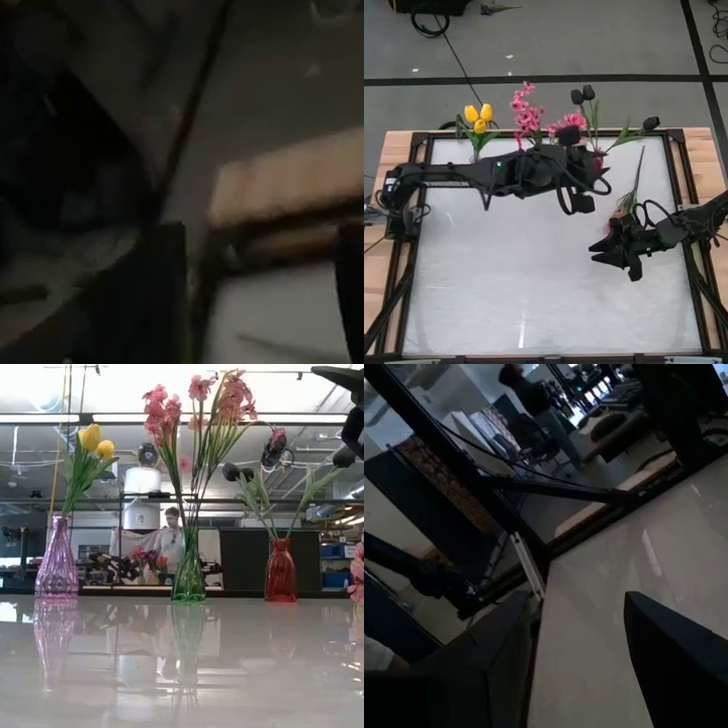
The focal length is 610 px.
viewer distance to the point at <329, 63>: 2.32 metres.
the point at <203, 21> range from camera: 3.28 metres.
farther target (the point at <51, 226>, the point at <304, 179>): The point at <51, 226>.
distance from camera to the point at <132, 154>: 2.72 metres.
